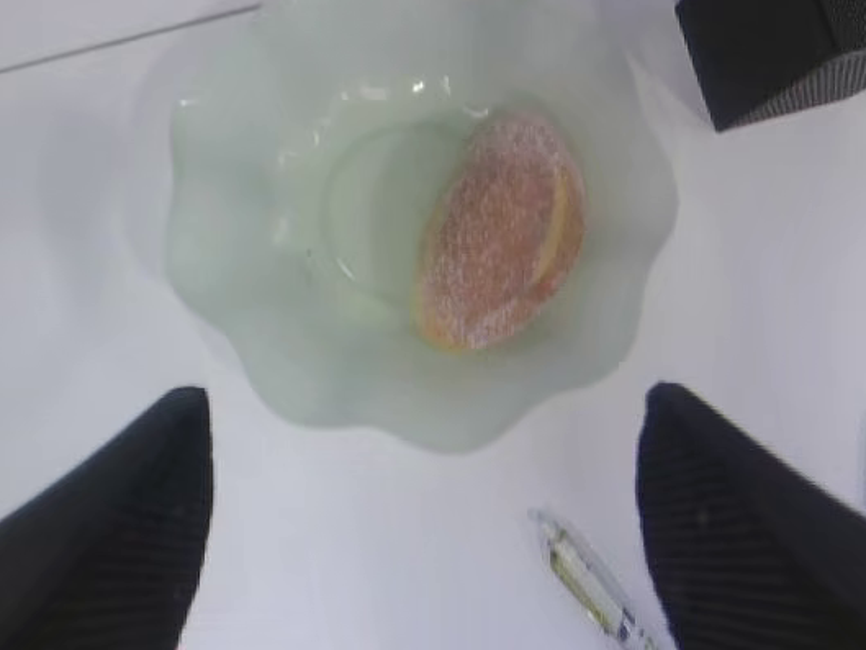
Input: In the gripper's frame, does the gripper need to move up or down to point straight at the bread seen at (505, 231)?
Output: down
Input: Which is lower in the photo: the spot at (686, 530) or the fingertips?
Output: the spot at (686, 530)
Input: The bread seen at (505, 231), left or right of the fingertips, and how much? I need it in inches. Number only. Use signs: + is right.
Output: 1.4
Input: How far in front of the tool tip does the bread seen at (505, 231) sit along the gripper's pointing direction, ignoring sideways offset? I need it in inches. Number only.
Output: 8.2
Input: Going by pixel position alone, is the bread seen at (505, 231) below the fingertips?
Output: no
